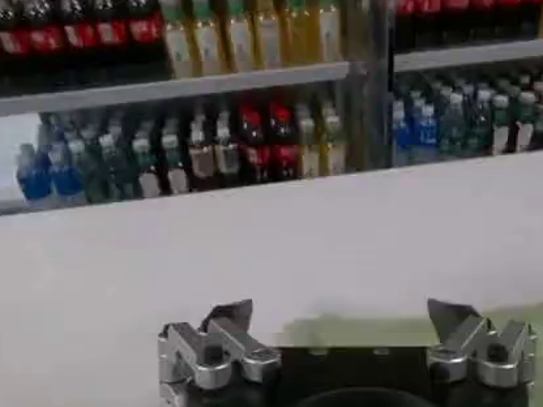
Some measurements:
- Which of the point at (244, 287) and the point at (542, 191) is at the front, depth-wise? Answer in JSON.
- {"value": "point at (244, 287)"}
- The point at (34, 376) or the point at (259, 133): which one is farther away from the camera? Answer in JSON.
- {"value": "point at (259, 133)"}
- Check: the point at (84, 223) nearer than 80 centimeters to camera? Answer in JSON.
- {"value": true}
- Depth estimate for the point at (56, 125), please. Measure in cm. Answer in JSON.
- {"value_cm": 130.9}
